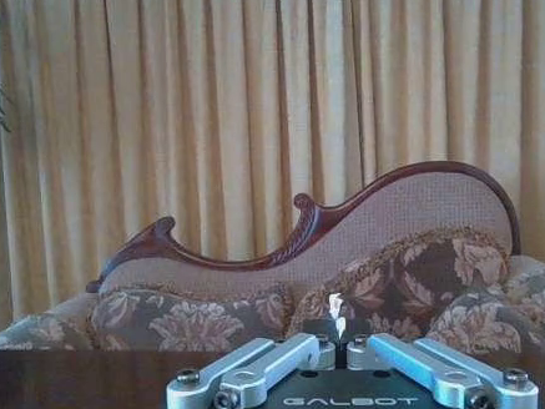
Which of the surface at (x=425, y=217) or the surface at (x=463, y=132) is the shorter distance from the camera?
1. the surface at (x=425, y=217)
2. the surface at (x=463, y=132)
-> 1. the surface at (x=425, y=217)
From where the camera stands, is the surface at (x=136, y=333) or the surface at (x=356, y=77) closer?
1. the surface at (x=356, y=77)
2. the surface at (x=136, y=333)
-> 2. the surface at (x=136, y=333)
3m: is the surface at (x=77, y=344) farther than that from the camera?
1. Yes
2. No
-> 2. No
